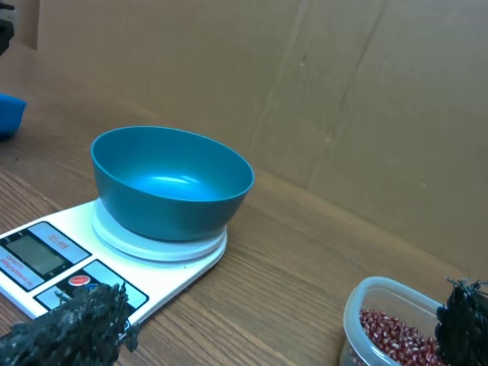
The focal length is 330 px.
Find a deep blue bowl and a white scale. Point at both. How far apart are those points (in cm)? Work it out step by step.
Deep blue bowl: at (176, 179), depth ≈ 42.1 cm
White scale: at (72, 249), depth ≈ 30.1 cm
Difference in the image plane ≈ 8.5 cm
Depth difference = 42.1 - 30.1 = 12.0 cm
Distance = √(difference in the image plane² + depth difference²) = √(8.5² + 12.0²) = 14.7 cm
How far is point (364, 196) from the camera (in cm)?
62.4
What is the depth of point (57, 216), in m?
0.331
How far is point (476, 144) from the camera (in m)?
0.534
